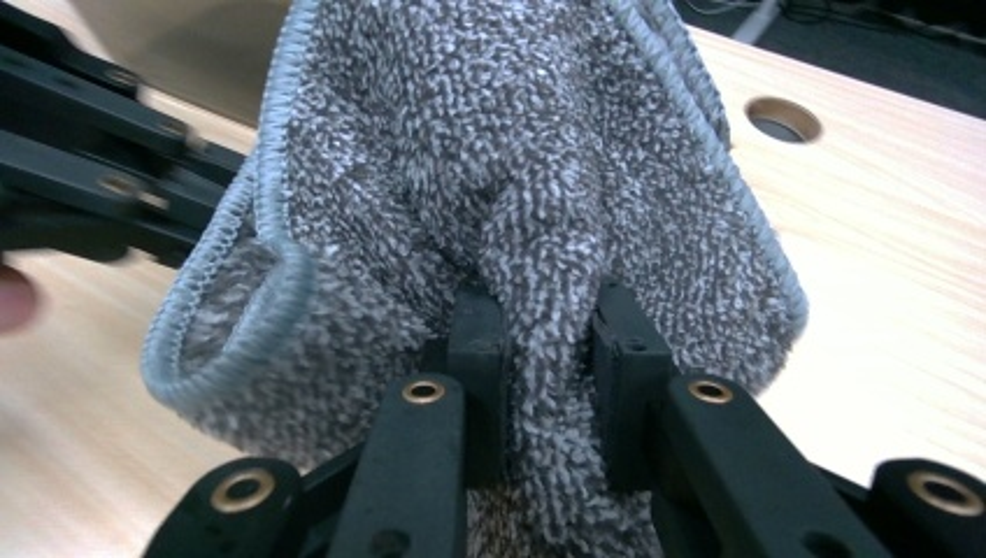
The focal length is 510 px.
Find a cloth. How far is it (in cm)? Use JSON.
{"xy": [512, 175], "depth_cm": 9.1}
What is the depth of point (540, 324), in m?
0.086
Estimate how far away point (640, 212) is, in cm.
11.3
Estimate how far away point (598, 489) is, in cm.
7.9
